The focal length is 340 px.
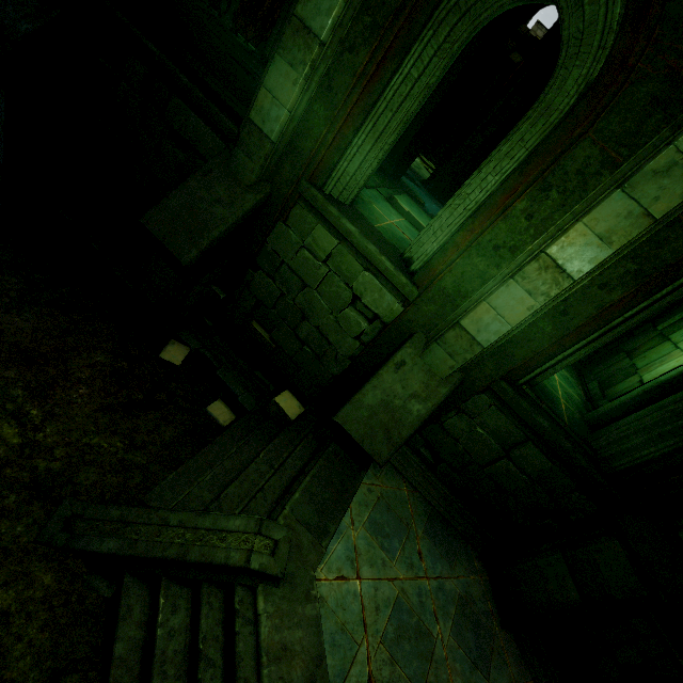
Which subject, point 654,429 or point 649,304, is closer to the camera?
point 649,304

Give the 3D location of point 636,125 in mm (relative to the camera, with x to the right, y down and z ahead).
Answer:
(2828, -2071, 3273)

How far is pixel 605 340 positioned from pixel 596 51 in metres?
3.29

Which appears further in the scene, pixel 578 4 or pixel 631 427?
pixel 631 427

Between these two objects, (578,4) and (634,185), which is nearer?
(634,185)

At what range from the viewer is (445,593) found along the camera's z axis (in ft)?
15.6

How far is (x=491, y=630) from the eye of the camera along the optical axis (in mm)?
4832

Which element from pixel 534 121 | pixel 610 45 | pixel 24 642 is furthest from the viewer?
pixel 534 121

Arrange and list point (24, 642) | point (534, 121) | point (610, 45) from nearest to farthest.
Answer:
1. point (24, 642)
2. point (610, 45)
3. point (534, 121)

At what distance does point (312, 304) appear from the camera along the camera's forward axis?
5609 mm

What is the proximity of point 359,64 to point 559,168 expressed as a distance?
259 cm

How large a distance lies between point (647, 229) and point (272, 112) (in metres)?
4.54

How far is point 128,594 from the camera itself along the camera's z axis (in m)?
3.42

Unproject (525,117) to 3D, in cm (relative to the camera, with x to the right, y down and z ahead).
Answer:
(221, -269, 411)

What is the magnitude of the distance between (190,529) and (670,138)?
6.10 metres

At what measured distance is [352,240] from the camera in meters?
4.97

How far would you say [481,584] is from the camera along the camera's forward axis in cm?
525

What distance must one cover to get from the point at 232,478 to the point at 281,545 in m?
1.39

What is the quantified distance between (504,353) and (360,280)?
226cm

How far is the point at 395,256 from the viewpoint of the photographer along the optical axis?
5215mm

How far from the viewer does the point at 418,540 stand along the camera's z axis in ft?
16.6

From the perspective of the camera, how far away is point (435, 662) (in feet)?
13.4

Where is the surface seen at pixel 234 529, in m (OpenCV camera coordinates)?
(-1.15, 2.02, 3.66)
